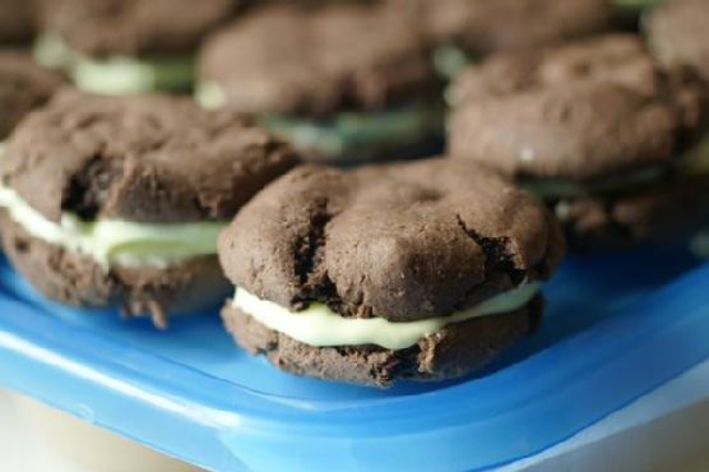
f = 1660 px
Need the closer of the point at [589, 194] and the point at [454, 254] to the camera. point at [454, 254]
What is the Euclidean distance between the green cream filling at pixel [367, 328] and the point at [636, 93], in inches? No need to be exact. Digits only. 3
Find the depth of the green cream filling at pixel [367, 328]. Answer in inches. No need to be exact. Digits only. 11
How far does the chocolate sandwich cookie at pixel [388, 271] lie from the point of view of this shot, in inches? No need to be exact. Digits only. 11
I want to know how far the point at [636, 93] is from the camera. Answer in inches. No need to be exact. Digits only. 13
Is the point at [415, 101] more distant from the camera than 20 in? no
